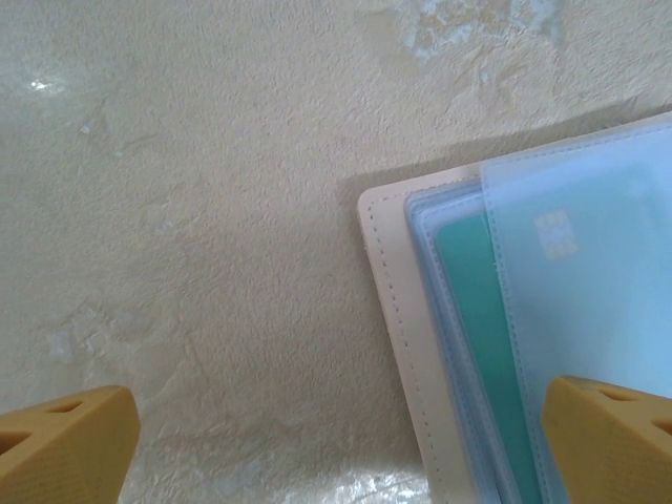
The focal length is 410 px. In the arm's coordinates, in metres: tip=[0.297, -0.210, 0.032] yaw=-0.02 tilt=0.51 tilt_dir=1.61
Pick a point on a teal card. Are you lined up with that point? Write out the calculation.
Teal card: pixel (471, 315)
Going straight down, the gripper lands at: (336, 379)
Offset right in the image ≈ 0.037 m
Offset up in the image ≈ 0.018 m
Image right, in the arm's axes = (cos(yaw), sin(yaw)) = (cos(-0.02), sin(-0.02)) = (1.000, -0.020)
Image up, in the arm's axes = (-sin(yaw), cos(yaw)) = (0.020, 1.000)
Move = offset right × image right + offset up × image up = 0.037 × (1.000, -0.020) + 0.018 × (0.020, 1.000) = (0.037, 0.017) m
New position = tip + move = (0.297, -0.210) + (0.037, 0.017) = (0.334, -0.193) m
Length of the move = √(0.037² + 0.017²) = 0.041 m
Lined up (within 0.02 m)? 0.041 ≥ 0.02, so no
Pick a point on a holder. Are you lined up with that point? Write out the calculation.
Holder: pixel (391, 315)
Going straight down, the gripper lands at: (336, 379)
Offset right in the image ≈ 0.015 m
Offset up in the image ≈ 0.017 m
Image right, in the arm's axes = (cos(yaw), sin(yaw)) = (cos(-0.02), sin(-0.02)) = (1.000, -0.020)
Image up, in the arm's axes = (-sin(yaw), cos(yaw)) = (0.020, 1.000)
Move = offset right × image right + offset up × image up = 0.015 × (1.000, -0.020) + 0.017 × (0.020, 1.000) = (0.015, 0.017) m
New position = tip + move = (0.297, -0.210) + (0.015, 0.017) = (0.312, -0.193) m
Length of the move = √(0.015² + 0.017²) = 0.023 m
Lined up (within 0.02 m)? 0.023 ≥ 0.02, so no
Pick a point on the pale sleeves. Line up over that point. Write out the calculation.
Pale sleeves: pixel (588, 303)
Going straight down, the gripper lands at: (336, 379)
Offset right in the image ≈ 0.070 m
Offset up in the image ≈ 0.021 m
Image right, in the arm's axes = (cos(yaw), sin(yaw)) = (cos(-0.02), sin(-0.02)) = (1.000, -0.020)
Image up, in the arm's axes = (-sin(yaw), cos(yaw)) = (0.020, 1.000)
Move = offset right × image right + offset up × image up = 0.070 × (1.000, -0.020) + 0.021 × (0.020, 1.000) = (0.070, 0.020) m
New position = tip + move = (0.297, -0.210) + (0.070, 0.020) = (0.367, -0.190) m
Length of the move = √(0.070² + 0.020²) = 0.073 m
Lined up to begin with (within 0.02 m)? 0.073 ≥ 0.02, so no
